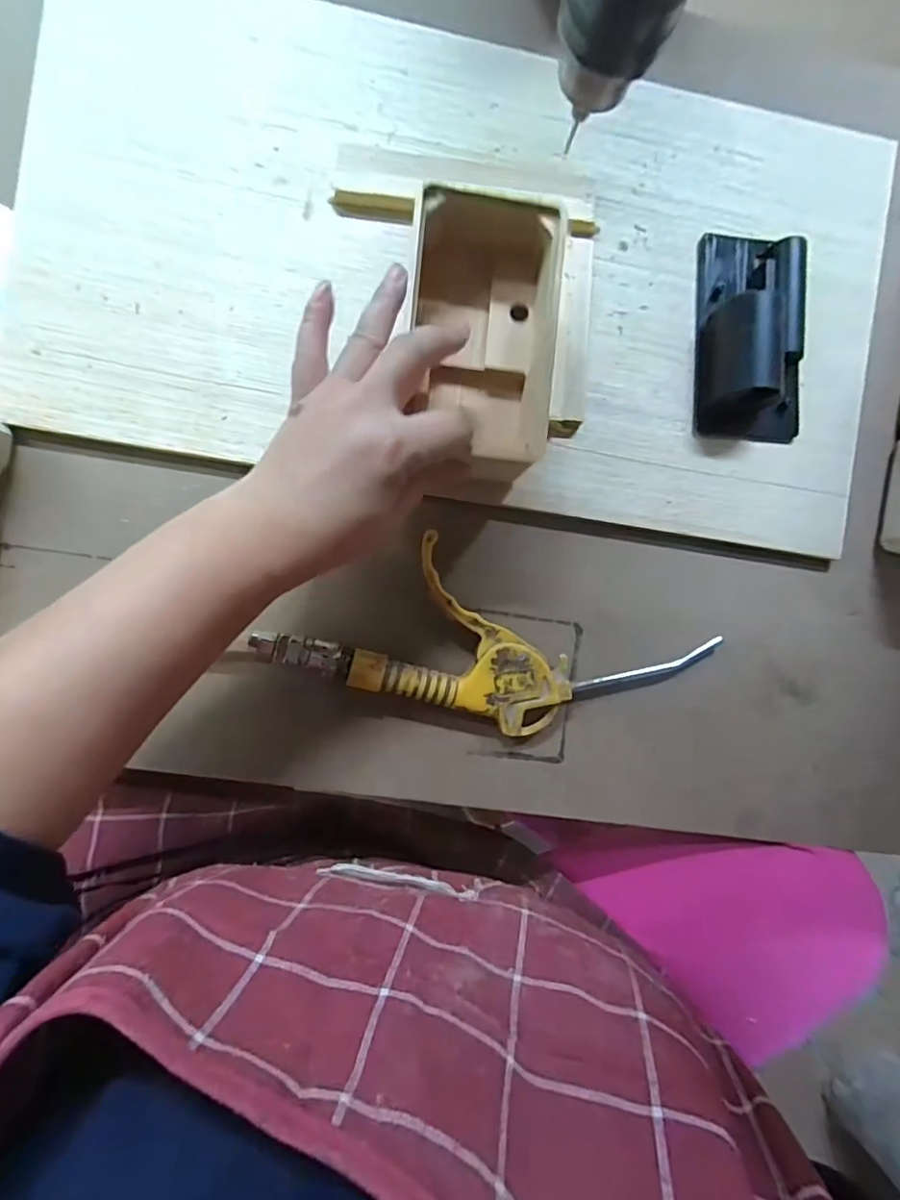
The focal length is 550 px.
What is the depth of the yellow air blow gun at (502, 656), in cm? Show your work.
Edges: (248, 647), (720, 638)
Real size: about 27.1 cm
Size in the image = sqrt((720 - 248)^2 + (647 - 638)^2) = 472 px
Depth = focal length * real size / size in the image = 550 * 27.1 / 472 = 31.6 cm
